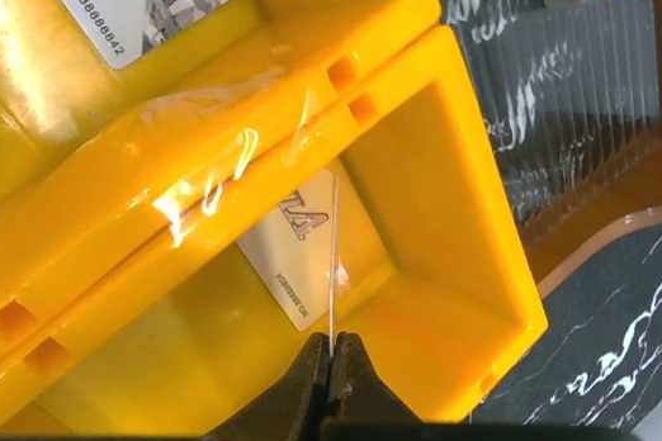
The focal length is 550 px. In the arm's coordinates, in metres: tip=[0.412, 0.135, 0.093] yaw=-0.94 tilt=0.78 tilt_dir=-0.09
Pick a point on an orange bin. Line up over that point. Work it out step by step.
Orange bin: pixel (430, 160)
Going straight down, the gripper lands at: (229, 275)
Offset right in the image ≈ 0.045 m
Offset up in the image ≈ 0.045 m
Image right, in the arm's axes = (cos(yaw), sin(yaw)) = (cos(-0.94), sin(-0.94)) = (0.590, -0.808)
Image up, in the arm's axes = (-sin(yaw), cos(yaw)) = (0.808, 0.590)
Move = offset right × image right + offset up × image up = 0.045 × (0.590, -0.808) + 0.045 × (0.808, 0.590) = (0.063, -0.010) m
New position = tip + move = (0.412, 0.135) + (0.063, -0.010) = (0.475, 0.125) m
Length of the move = √(0.063² + (-0.010)²) = 0.064 m
Lined up before the move (within 0.02 m)? 0.064 ≥ 0.02, so no
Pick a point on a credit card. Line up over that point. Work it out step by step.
Credit card: pixel (334, 261)
Going straight down, the gripper lands at: (229, 275)
Offset right in the image ≈ 0.045 m
Offset up in the image ≈ -0.002 m
Image right, in the arm's axes = (cos(yaw), sin(yaw)) = (cos(-0.94), sin(-0.94)) = (0.590, -0.808)
Image up, in the arm's axes = (-sin(yaw), cos(yaw)) = (0.808, 0.590)
Move = offset right × image right + offset up × image up = 0.045 × (0.590, -0.808) + (-0.002) × (0.808, 0.590) = (0.025, -0.038) m
New position = tip + move = (0.412, 0.135) + (0.025, -0.038) = (0.437, 0.097) m
Length of the move = √(0.025² + (-0.038)²) = 0.045 m
Lined up before the move (within 0.02 m)? 0.045 ≥ 0.02, so no
